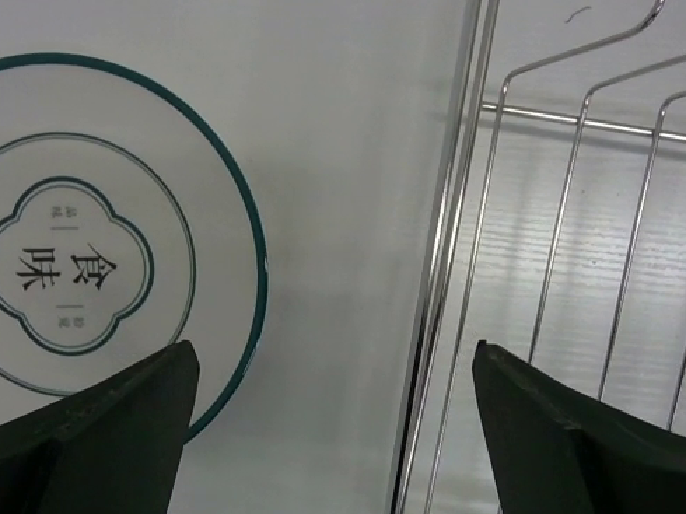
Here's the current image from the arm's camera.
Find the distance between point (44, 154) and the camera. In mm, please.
Approximately 248 mm.

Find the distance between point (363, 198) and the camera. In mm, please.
Approximately 244 mm.

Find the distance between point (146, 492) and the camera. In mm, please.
Approximately 111 mm.

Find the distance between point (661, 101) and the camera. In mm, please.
Approximately 234 mm.

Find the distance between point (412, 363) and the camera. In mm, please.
Approximately 244 mm.

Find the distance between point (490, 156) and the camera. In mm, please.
Approximately 239 mm.

